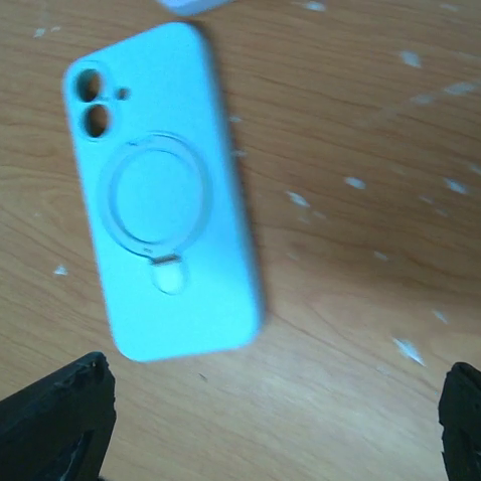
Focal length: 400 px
| lateral and vertical end effector move to the phone @ [149, 125] | 6.0 cm left, then 3.6 cm up |
| gripper advance to level with the phone @ [149, 125] | 11.5 cm |
